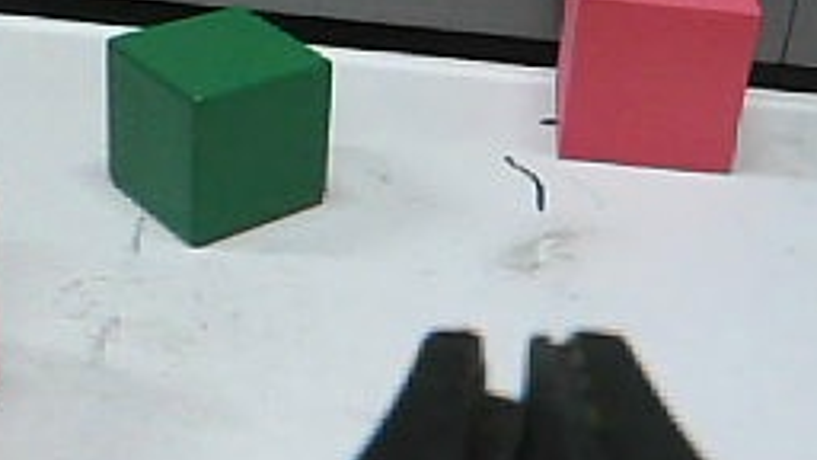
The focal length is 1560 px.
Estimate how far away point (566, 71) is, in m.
0.529
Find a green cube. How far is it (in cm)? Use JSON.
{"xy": [215, 97], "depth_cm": 43.8}
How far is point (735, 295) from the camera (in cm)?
46.4
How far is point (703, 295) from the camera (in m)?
0.462
